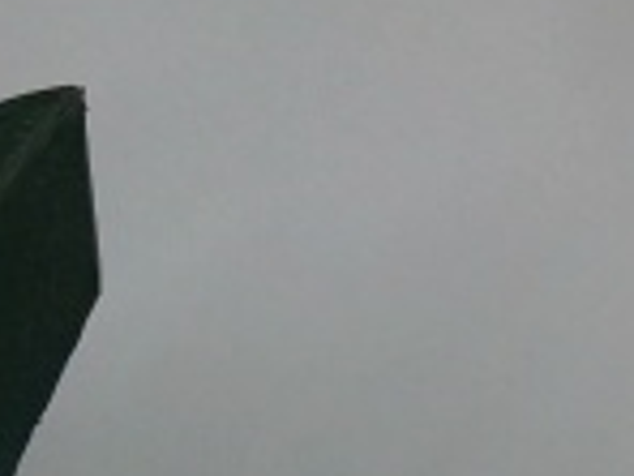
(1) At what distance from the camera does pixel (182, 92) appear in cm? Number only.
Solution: 28.3
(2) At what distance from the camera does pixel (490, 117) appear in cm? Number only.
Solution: 28.6
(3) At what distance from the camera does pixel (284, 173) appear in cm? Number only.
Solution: 26.5
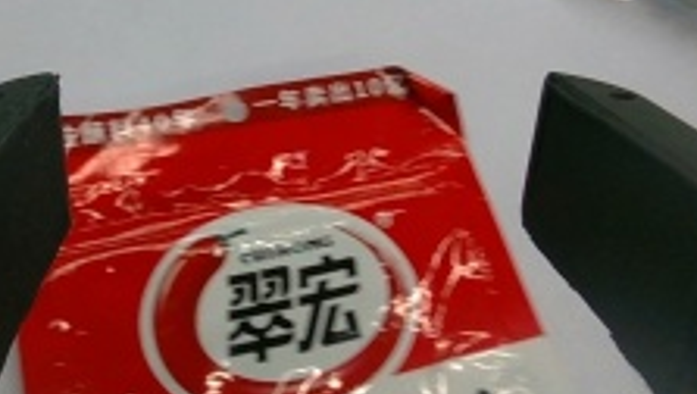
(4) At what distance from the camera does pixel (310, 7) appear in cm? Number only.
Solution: 26.9
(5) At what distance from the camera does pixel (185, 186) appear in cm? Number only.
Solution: 21.4
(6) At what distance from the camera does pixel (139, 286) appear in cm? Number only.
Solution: 19.9
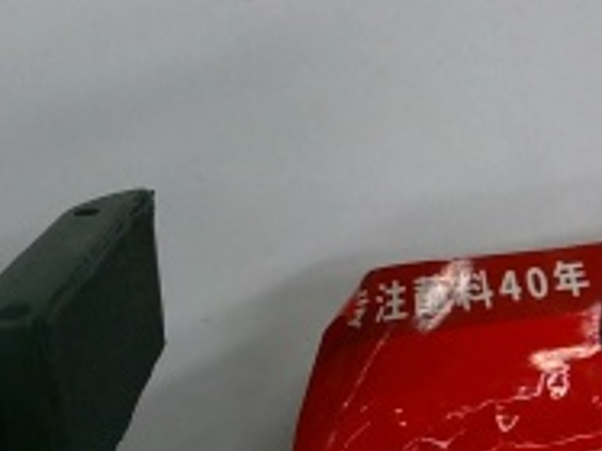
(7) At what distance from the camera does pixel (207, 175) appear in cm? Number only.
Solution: 14.7
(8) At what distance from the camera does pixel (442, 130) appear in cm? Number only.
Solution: 16.0
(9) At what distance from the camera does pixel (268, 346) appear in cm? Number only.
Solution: 13.6
